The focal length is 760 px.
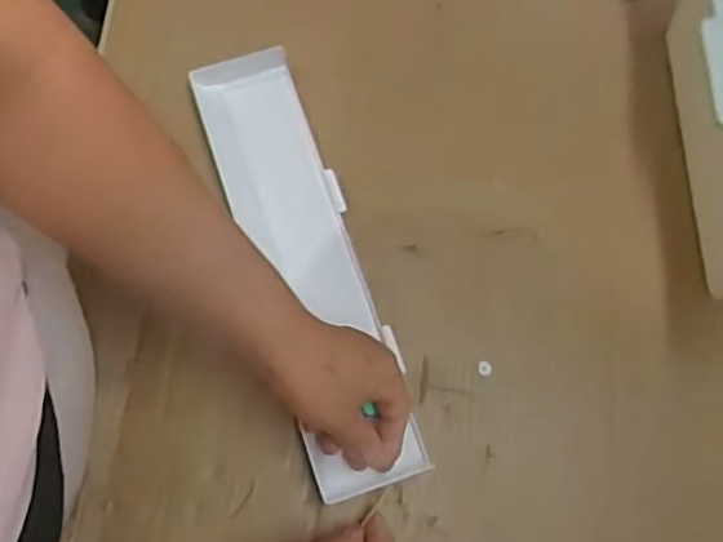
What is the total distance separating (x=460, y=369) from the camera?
52.8 cm

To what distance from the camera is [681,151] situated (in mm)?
582

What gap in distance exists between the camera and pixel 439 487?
0.51m

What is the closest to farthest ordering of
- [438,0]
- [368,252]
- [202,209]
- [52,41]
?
[52,41]
[202,209]
[368,252]
[438,0]

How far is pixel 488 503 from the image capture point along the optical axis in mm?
502

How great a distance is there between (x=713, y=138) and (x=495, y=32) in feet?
0.61

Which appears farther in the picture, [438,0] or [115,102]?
[438,0]

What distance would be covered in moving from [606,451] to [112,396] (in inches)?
13.06

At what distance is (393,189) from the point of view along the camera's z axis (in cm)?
57.4

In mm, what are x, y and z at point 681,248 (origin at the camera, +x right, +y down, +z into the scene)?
(236, -17, 561)

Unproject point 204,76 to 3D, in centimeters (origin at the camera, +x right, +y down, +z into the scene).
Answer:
(-11.8, -14.6, 57.2)

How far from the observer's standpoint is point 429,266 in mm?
553

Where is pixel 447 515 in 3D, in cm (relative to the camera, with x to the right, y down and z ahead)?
(5.7, 16.1, 50.1)

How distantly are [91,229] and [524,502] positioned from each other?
0.33 meters

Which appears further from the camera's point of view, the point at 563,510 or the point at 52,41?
the point at 563,510

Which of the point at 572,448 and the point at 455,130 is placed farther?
the point at 455,130

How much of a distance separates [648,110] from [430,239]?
20.2 centimetres

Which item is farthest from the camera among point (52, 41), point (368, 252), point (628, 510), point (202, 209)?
point (368, 252)

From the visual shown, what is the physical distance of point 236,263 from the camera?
38.6 cm

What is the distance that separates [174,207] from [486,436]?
0.27 metres

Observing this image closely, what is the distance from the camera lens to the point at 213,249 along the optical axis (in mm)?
378

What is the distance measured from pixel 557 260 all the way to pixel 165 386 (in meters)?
0.29

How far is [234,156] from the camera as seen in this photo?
1.861 feet
